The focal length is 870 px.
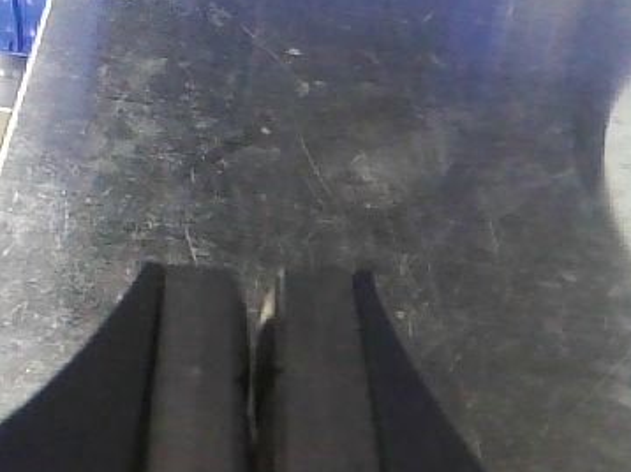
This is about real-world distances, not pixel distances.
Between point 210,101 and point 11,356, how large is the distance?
0.114 meters

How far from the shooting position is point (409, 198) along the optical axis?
30.3 centimetres

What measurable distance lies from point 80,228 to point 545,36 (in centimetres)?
20.3

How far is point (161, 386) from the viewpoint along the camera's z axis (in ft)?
0.303

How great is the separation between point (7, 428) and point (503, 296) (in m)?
0.227

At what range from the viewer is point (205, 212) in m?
0.285

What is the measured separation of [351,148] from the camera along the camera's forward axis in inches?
12.17

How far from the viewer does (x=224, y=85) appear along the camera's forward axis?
1.030 feet

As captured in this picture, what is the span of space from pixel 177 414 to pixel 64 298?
0.595 ft

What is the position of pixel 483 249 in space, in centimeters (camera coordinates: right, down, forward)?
(5.5, 0.4, 29.8)

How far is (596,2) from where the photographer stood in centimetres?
37.5

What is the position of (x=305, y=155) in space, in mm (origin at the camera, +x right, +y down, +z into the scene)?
(-3, -28, 304)

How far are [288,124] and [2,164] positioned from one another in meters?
0.100

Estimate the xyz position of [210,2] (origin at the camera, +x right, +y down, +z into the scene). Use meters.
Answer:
(-0.041, -0.092, 0.335)

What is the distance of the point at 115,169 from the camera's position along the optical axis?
0.286m

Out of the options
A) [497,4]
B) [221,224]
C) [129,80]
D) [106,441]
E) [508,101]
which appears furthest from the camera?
[497,4]

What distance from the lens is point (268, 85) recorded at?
318mm

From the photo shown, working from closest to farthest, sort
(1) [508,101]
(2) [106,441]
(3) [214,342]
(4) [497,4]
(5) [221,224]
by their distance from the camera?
(2) [106,441]
(3) [214,342]
(5) [221,224]
(1) [508,101]
(4) [497,4]

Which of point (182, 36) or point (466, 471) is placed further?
point (182, 36)

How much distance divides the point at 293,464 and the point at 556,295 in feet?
0.735

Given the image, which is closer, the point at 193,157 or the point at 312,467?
the point at 312,467

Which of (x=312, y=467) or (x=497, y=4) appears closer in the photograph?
(x=312, y=467)

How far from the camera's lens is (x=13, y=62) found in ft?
2.628
